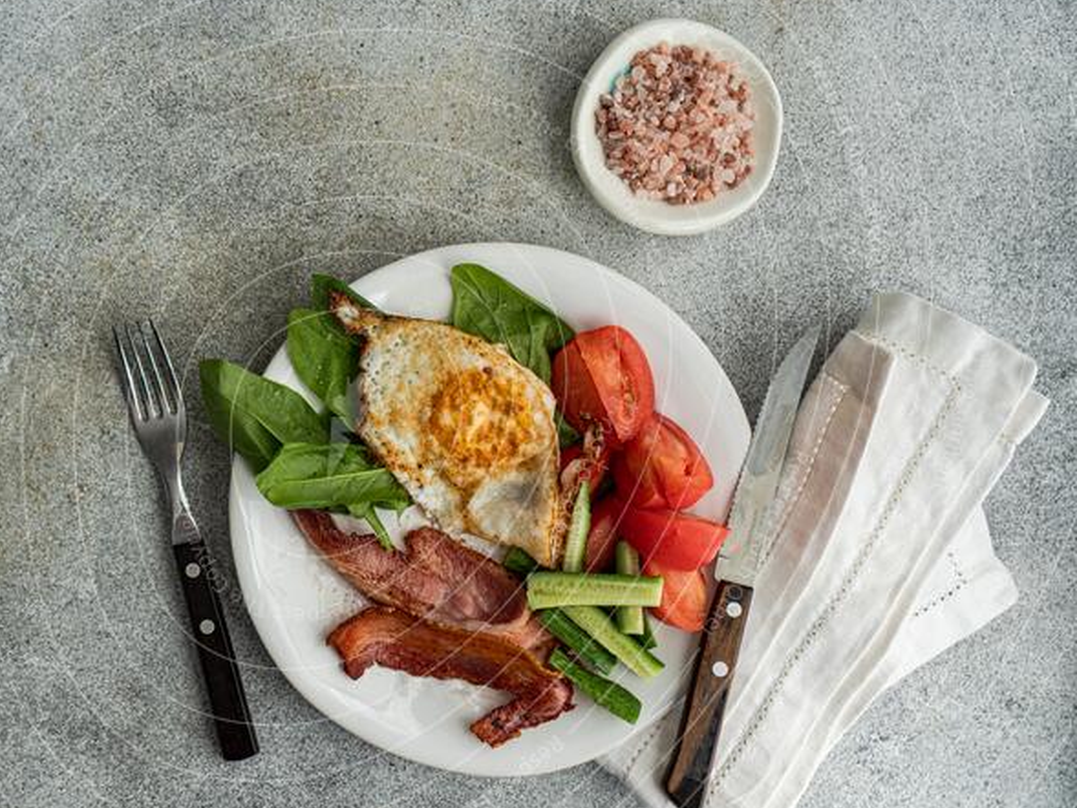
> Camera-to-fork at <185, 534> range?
612 mm
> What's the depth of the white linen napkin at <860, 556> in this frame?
611 mm
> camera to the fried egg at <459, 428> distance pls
578 mm
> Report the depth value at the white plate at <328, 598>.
602 mm
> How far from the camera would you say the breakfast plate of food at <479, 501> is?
589 mm
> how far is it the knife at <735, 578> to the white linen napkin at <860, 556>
64 mm
